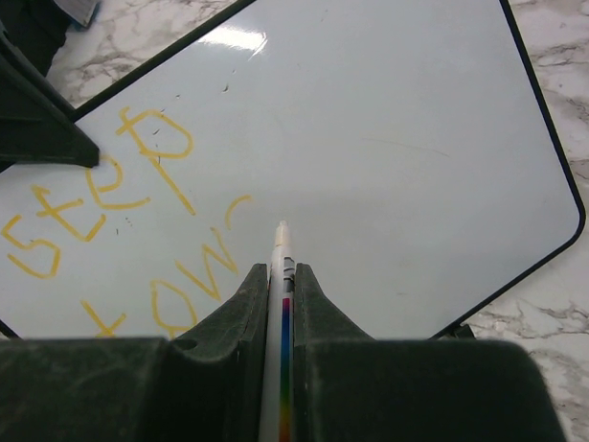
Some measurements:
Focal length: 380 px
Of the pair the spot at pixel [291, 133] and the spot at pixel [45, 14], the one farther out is the spot at pixel [45, 14].
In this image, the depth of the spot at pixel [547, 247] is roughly 0.32 m.
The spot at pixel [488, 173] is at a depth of 0.30 m.
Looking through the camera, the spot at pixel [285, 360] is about 0.10 m away.
